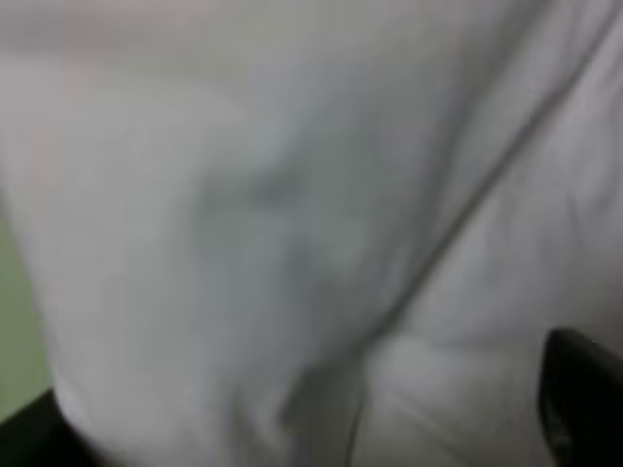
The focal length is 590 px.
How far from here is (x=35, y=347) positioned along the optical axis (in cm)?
20.8
